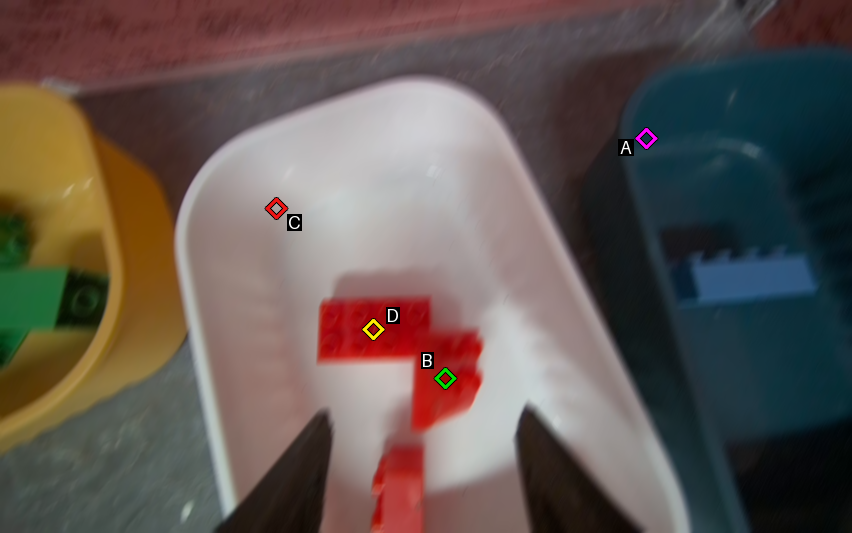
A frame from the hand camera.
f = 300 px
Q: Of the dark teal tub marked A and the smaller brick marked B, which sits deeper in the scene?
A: The dark teal tub.
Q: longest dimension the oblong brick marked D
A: 0.061 metres.
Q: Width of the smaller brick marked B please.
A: 0.036 metres.
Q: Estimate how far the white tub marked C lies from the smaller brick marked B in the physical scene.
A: 0.133 metres.
